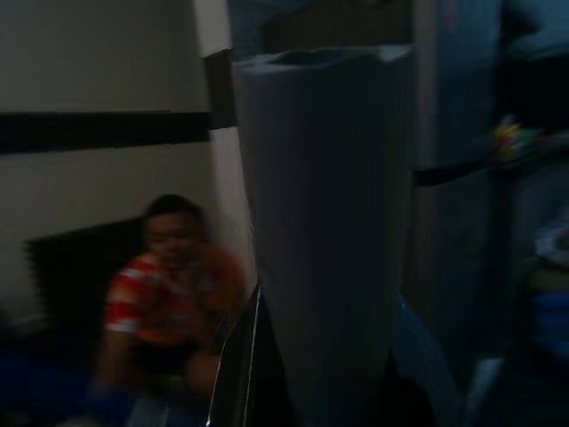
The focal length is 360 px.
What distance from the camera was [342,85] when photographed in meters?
0.050

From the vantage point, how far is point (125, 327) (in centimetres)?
109.8

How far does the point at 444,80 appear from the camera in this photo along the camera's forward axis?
93.7 cm

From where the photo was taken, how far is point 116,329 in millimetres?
1094

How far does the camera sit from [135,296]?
1095 millimetres

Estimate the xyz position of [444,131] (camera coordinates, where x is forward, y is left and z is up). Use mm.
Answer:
(945, -419, 206)

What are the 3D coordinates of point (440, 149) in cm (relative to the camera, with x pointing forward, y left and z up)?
(93.6, -40.6, 15.5)

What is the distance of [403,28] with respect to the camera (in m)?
0.852

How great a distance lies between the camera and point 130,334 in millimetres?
1113

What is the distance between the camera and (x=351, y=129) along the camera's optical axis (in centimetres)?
5.3

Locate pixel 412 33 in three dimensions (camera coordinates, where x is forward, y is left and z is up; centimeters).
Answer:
(84.5, -30.2, 41.5)

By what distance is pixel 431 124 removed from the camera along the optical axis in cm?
89.3
